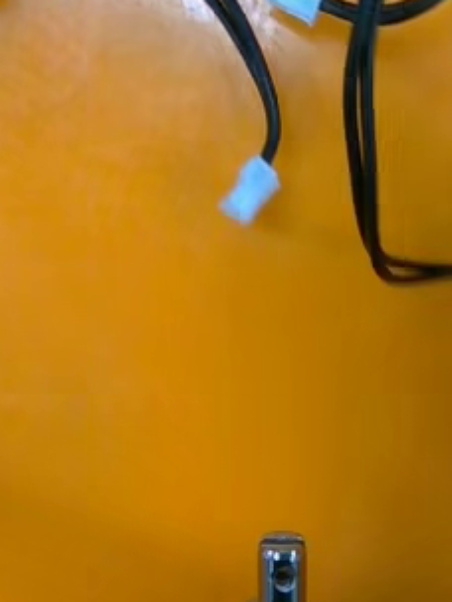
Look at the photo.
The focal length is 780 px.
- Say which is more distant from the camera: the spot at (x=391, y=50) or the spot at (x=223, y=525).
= spot at (x=223, y=525)
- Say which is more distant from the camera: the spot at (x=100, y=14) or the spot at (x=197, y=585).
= spot at (x=197, y=585)
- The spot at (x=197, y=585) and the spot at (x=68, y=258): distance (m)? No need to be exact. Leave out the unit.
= 0.07
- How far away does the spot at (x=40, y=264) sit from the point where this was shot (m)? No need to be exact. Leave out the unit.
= 0.14
